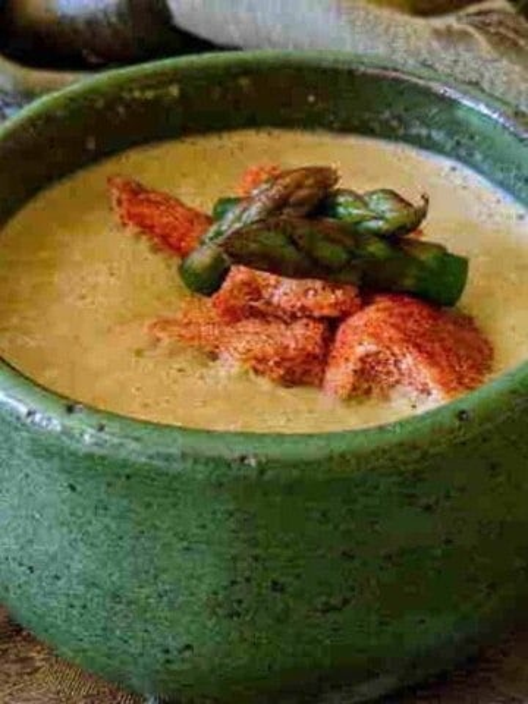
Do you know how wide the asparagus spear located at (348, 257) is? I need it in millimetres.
About 11mm.
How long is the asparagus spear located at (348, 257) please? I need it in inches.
Somewhere around 2in.
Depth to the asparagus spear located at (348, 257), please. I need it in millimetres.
Close to 532mm.
